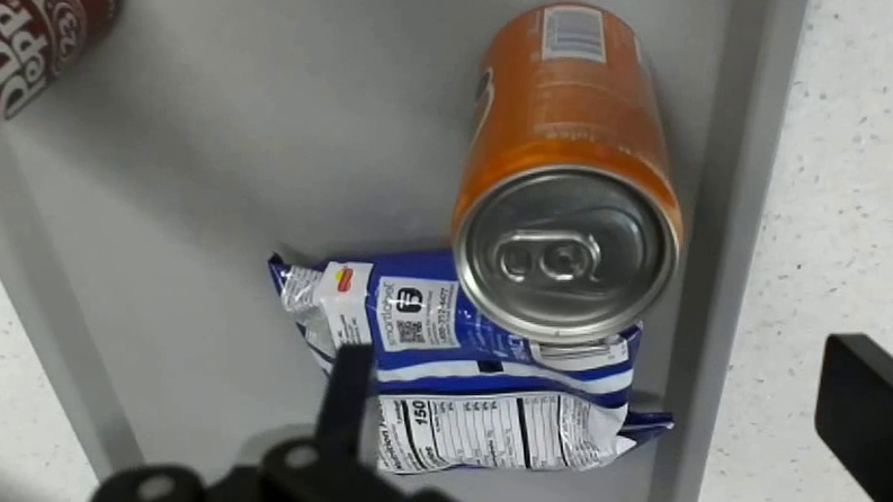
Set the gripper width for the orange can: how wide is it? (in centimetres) Approx. 5 centimetres.
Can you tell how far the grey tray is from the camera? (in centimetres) Approx. 30 centimetres.
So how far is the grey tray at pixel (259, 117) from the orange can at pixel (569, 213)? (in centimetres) Approx. 15 centimetres.
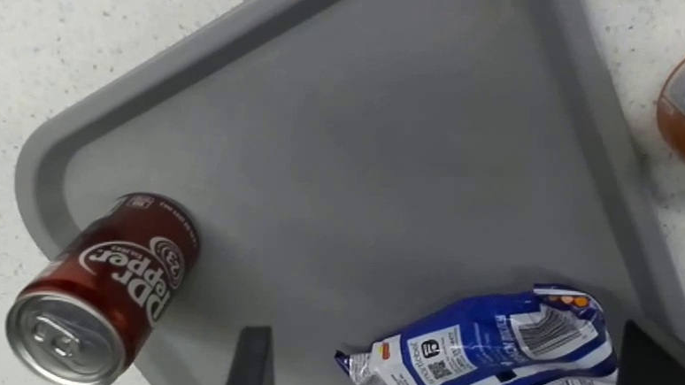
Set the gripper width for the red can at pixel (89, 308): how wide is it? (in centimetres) Approx. 5 centimetres.
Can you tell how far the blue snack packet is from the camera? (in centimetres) Approx. 34 centimetres.
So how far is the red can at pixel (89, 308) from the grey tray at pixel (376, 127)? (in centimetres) Approx. 16 centimetres.
